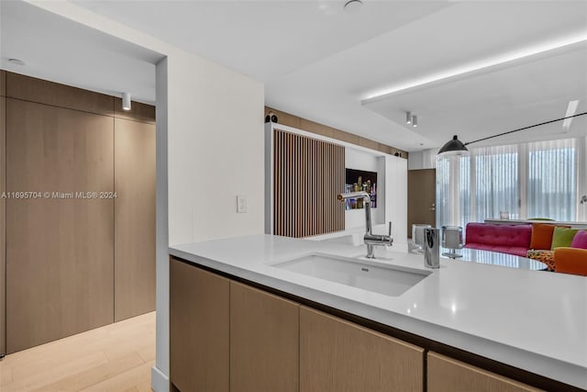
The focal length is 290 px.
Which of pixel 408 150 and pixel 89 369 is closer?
pixel 89 369

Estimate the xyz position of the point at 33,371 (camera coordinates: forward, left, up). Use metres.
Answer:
(2.07, 1.87, -1.26)

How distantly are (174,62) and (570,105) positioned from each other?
420cm

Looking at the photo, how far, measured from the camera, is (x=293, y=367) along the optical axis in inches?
39.0

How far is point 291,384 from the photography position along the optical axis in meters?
1.00

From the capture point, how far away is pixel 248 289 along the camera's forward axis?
3.89 feet

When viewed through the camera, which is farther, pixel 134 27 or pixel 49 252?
pixel 49 252

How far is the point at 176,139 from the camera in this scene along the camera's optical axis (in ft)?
5.96

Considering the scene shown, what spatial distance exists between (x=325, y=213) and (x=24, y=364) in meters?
3.38

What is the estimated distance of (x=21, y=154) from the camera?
2316mm

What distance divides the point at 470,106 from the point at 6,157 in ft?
15.0

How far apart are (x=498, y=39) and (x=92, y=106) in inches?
134

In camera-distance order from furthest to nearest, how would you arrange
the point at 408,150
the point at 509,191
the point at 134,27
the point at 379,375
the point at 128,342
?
the point at 408,150
the point at 509,191
the point at 128,342
the point at 134,27
the point at 379,375

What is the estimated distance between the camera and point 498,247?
4.61 metres

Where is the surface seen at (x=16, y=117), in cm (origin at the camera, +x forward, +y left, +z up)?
(229, 221, 62)

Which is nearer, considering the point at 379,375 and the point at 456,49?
the point at 379,375

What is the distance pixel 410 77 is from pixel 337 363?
8.76 feet

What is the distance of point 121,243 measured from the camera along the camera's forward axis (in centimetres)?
289

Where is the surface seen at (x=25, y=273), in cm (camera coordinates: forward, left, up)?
(235, 219, -63)

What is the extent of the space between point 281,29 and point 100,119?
6.88 feet

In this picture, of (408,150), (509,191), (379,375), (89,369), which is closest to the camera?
(379,375)

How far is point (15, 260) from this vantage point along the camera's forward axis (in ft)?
7.55

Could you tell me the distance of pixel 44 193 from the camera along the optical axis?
8.00 feet
